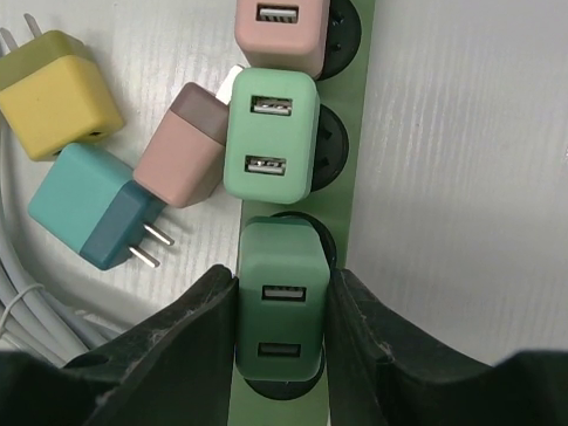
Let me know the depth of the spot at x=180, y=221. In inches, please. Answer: 8.7 in.
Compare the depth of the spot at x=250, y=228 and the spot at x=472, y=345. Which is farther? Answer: The spot at x=472, y=345.
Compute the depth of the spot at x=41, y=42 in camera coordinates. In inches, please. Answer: 7.6 in.
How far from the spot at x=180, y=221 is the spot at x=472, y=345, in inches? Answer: 5.9 in.
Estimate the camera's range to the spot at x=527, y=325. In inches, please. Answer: 8.3 in.
